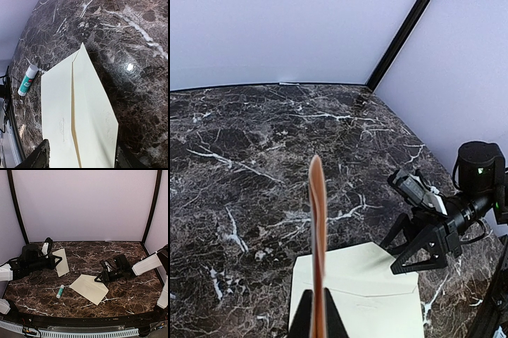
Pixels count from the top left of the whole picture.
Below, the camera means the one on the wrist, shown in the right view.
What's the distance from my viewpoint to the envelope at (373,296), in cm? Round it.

About 32 centimetres from the camera.

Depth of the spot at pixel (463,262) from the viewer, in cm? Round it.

About 46 centimetres from the camera.

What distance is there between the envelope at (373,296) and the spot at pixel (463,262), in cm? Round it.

It's about 27 centimetres.

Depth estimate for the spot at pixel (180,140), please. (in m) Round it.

Maybe 0.34 metres.

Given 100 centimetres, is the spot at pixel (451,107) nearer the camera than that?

yes

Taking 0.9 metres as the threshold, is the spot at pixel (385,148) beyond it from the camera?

no

